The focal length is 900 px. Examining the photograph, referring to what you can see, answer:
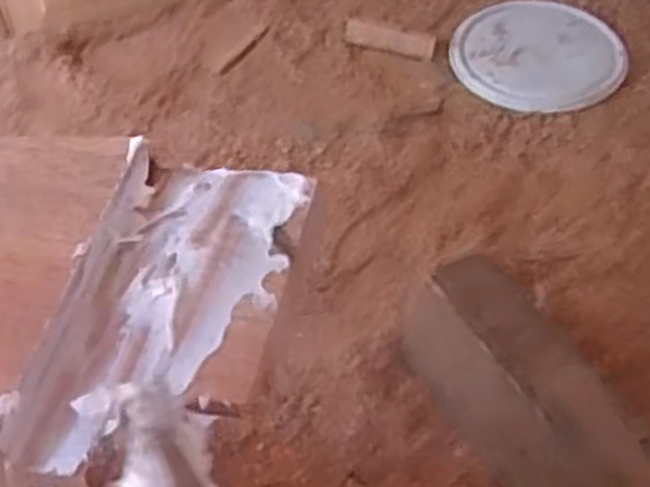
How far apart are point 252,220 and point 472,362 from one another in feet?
1.289

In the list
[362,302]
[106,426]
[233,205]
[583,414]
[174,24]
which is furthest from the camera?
[174,24]

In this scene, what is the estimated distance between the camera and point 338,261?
777 millimetres

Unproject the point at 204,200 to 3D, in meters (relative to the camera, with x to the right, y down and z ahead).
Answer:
(-0.035, -0.013, 0.261)

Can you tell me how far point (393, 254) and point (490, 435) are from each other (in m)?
0.202

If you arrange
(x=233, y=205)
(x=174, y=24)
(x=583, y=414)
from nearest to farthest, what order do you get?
(x=233, y=205) → (x=583, y=414) → (x=174, y=24)

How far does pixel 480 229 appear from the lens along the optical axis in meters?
0.796

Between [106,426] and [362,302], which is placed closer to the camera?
[106,426]

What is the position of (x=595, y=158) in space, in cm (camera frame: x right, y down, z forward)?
(25.0, -7.9, 84.0)

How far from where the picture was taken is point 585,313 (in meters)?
0.733

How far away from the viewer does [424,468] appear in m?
0.651

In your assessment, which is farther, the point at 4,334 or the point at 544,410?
the point at 544,410

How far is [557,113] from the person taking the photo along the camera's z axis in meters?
0.876

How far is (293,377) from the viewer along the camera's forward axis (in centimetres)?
69.4

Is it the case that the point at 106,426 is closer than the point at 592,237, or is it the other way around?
the point at 106,426

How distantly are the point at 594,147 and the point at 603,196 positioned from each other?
6.1 cm

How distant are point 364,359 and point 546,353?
0.493 ft

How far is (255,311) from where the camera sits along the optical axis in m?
0.230

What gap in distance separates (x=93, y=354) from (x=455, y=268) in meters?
0.434

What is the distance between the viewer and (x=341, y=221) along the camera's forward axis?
79.9 centimetres

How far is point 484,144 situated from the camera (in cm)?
86.7

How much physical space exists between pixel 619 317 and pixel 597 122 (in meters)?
0.223

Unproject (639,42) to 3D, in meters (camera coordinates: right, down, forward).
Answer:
(0.324, -0.207, 0.939)
